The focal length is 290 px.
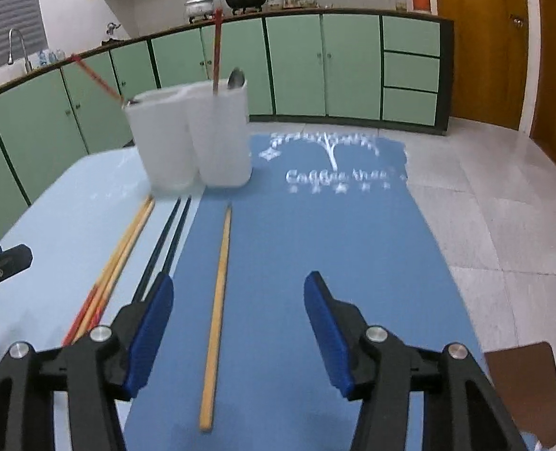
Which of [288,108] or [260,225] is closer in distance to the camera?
[260,225]

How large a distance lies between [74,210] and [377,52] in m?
1.76

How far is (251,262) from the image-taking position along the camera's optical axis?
259 millimetres

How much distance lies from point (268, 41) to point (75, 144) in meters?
1.36

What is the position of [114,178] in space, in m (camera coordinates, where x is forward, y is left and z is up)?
(0.402, 0.257, 0.072)

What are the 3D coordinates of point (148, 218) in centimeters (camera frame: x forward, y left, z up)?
(31.9, 15.1, 0.8)

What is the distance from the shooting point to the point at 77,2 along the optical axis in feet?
4.59

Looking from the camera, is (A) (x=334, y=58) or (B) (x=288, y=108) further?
(B) (x=288, y=108)

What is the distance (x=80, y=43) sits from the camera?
1590mm

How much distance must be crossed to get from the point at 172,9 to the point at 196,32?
808mm

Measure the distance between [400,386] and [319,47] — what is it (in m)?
1.88

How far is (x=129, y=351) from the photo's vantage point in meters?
0.07

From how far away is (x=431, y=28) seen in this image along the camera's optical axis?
1.24 meters

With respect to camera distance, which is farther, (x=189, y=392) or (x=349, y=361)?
(x=189, y=392)

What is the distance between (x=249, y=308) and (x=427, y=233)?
0.19 metres

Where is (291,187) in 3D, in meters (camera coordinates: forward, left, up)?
(0.351, -0.016, 0.046)

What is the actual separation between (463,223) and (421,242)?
0.98 m

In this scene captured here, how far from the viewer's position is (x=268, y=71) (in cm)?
173.2

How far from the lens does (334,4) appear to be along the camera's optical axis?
5.614 feet

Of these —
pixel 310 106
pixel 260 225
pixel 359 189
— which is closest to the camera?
pixel 260 225

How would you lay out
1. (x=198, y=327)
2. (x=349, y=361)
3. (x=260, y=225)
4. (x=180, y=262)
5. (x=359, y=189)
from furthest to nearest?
(x=359, y=189), (x=260, y=225), (x=180, y=262), (x=198, y=327), (x=349, y=361)

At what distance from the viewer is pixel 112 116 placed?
1.59 m

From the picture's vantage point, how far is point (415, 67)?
144.2 centimetres
